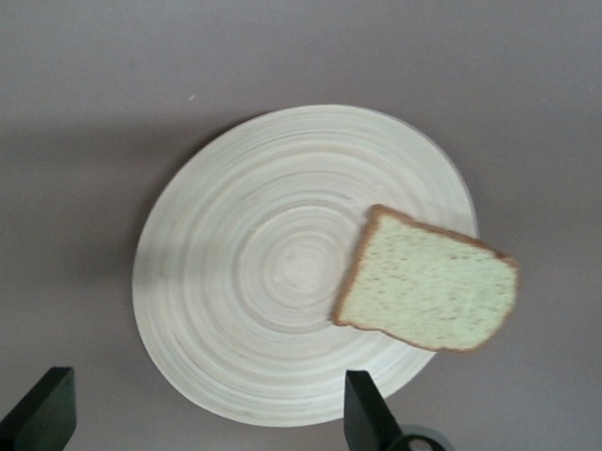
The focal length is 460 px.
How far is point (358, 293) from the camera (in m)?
0.40
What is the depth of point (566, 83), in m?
0.41
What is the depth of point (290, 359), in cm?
43.3
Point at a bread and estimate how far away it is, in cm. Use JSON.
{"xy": [427, 284], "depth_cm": 39.5}
